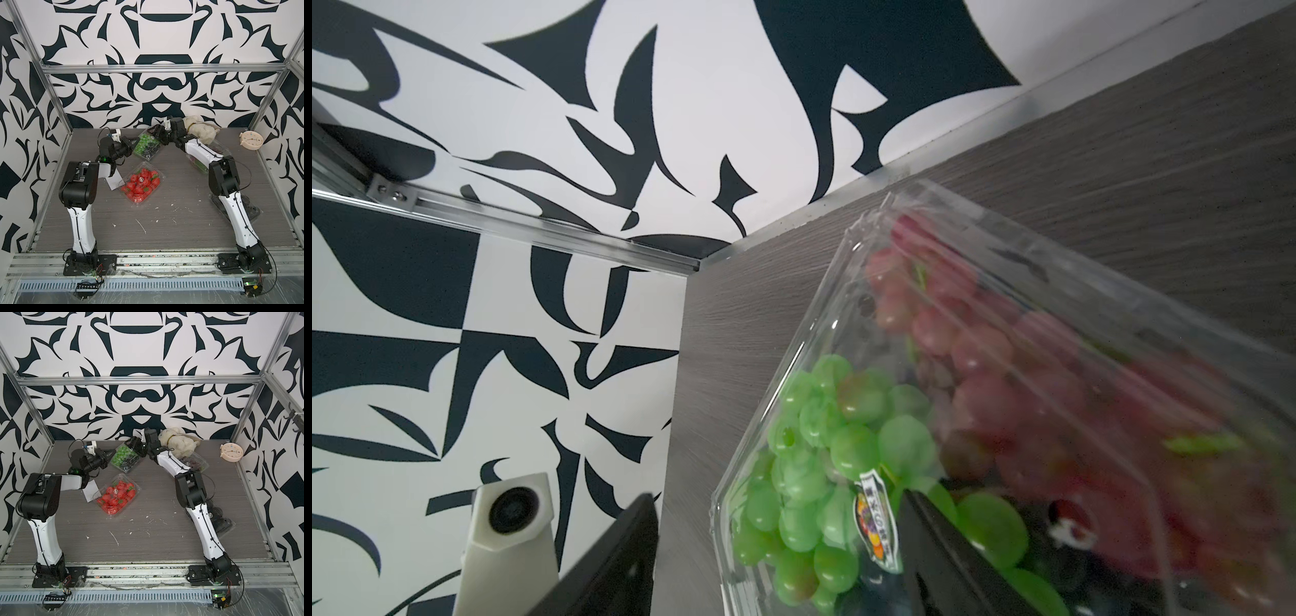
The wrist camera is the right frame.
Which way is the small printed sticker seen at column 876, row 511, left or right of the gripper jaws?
right
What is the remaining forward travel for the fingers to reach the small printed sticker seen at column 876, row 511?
0.9 cm
